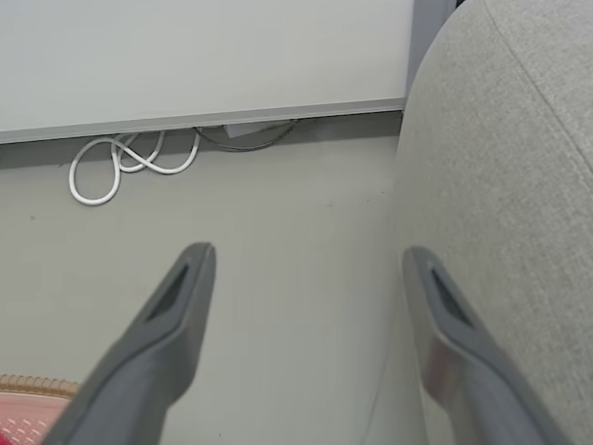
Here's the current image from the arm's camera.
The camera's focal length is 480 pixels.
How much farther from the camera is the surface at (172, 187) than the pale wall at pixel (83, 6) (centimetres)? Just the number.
12.9
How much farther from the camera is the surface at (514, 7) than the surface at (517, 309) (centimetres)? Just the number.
9.6
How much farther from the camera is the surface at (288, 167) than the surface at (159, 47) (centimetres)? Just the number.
9.8
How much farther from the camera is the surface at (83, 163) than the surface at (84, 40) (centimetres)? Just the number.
15.0
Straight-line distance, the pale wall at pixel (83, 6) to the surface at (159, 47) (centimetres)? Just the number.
9.7
